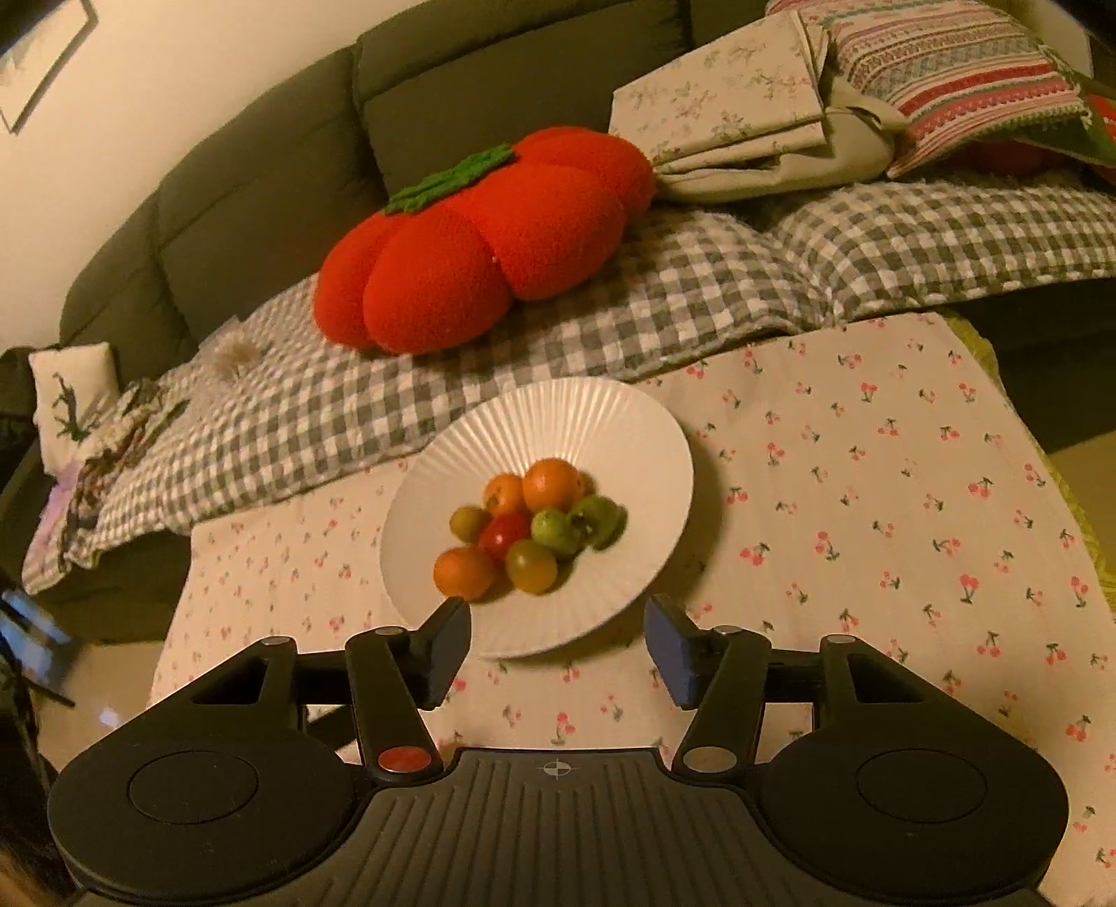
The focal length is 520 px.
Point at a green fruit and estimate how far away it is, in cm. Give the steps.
Pixel: (552, 527)
Edges: (533, 516), (580, 548)
Apparent span = √((580 - 533)² + (548 - 516)²) = 57 px
True span ≈ 3.4 cm
Depth = focal length × true span / apparent span = 520 × 3.4 / 57 = 31.0 cm
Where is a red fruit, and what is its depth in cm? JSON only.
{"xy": [506, 530], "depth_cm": 32.4}
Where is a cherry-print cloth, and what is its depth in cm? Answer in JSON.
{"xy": [873, 492], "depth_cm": 27.8}
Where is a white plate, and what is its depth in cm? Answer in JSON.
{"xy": [610, 430], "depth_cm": 35.7}
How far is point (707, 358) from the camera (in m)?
0.375
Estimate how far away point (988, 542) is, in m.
0.224
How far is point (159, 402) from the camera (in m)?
0.854
